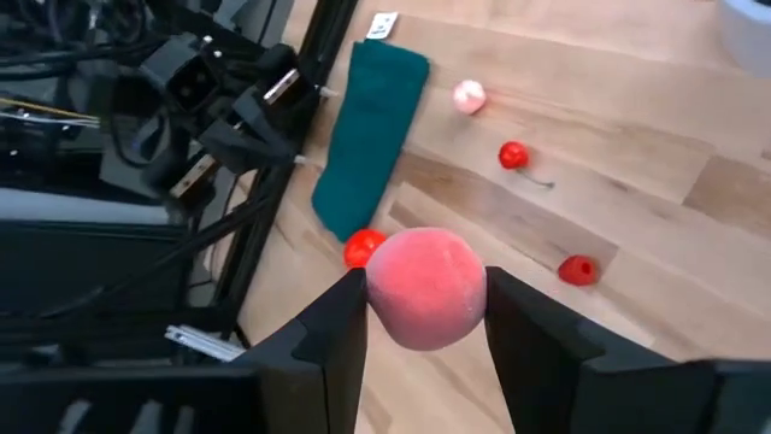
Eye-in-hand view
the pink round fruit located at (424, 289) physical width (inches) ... 1
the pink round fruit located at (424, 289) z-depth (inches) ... 4
